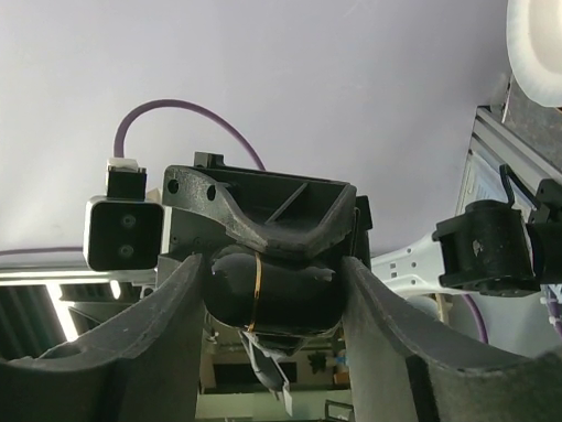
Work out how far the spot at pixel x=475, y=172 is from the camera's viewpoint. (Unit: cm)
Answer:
69.1 cm
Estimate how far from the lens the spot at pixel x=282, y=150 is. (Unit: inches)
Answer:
27.9 in
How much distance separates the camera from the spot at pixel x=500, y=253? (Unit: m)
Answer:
0.383 m
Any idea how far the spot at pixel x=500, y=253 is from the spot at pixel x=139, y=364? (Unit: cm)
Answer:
38.5 cm
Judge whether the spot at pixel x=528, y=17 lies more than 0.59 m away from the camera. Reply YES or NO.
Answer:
NO
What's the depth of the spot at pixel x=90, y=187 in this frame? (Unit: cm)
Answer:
73.6 cm
